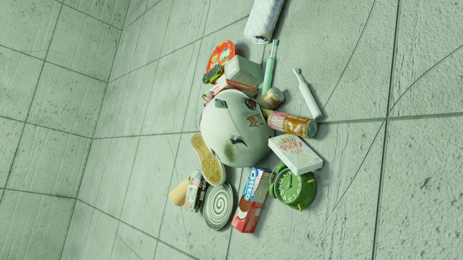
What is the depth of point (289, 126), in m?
0.954
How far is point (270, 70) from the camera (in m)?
1.161
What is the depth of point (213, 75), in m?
1.321
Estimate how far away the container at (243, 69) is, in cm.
121.9
